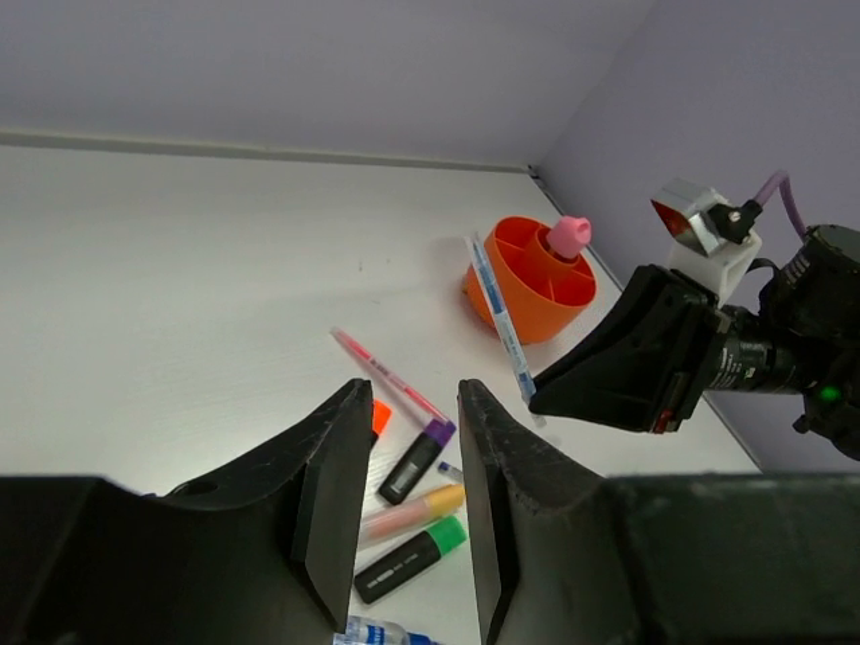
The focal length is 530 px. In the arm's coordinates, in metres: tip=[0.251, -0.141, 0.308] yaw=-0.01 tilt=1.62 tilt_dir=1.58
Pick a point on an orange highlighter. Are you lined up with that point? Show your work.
Orange highlighter: pixel (440, 503)
Where the gripper would land, going straight down: (235, 627)
Gap right in the picture ≈ 0.147 m
Gap up in the picture ≈ 0.108 m
Picture right, in the arm's axes = (cos(yaw), sin(yaw)) = (cos(-0.01), sin(-0.01)) = (1.000, -0.010)
Picture up, in the arm's axes = (-sin(yaw), cos(yaw)) = (0.010, 1.000)
Move = gap right * picture right + gap up * picture up = 0.147 * (1.000, -0.010) + 0.108 * (0.010, 1.000) = (0.148, 0.107) m
New position = tip + move = (0.251, -0.141) + (0.148, 0.107) = (0.399, -0.034) m
Distance to move = sqrt(0.148^2 + 0.107^2) = 0.183 m
Lined up (within 0.02 m)? 0.183 >= 0.02, so no
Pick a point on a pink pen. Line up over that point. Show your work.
Pink pen: pixel (344, 339)
Where the gripper would land, going straight down: (235, 627)
Gap right in the picture ≈ 0.045 m
Gap up in the picture ≈ 0.270 m
Picture right, in the arm's axes = (cos(yaw), sin(yaw)) = (cos(-0.01), sin(-0.01)) = (1.000, -0.010)
Picture up, in the arm's axes = (-sin(yaw), cos(yaw)) = (0.010, 1.000)
Move = gap right * picture right + gap up * picture up = 0.045 * (1.000, -0.010) + 0.270 * (0.010, 1.000) = (0.048, 0.270) m
New position = tip + move = (0.251, -0.141) + (0.048, 0.270) = (0.299, 0.129) m
Distance to move = sqrt(0.048^2 + 0.270^2) = 0.274 m
Lined up already (within 0.02 m)? 0.274 >= 0.02, so no
